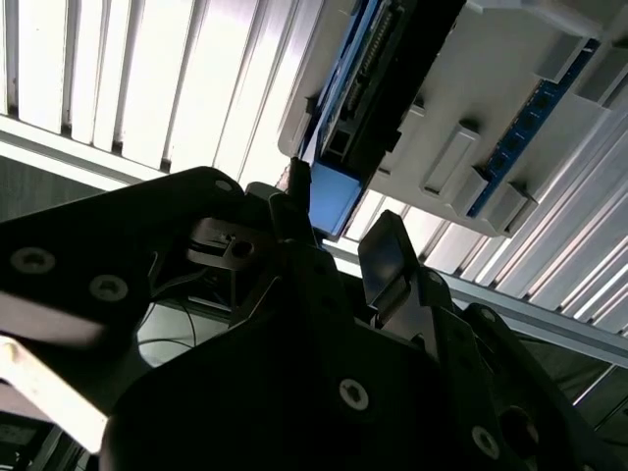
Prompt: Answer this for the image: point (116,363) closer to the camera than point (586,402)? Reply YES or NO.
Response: YES

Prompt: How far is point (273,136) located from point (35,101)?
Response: roughly 7.1 inches

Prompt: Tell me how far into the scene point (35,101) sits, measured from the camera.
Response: roughly 11.5 inches

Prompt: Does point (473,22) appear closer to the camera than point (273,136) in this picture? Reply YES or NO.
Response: YES

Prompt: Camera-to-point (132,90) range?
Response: roughly 11.3 inches

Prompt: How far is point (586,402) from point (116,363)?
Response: roughly 74.3 inches

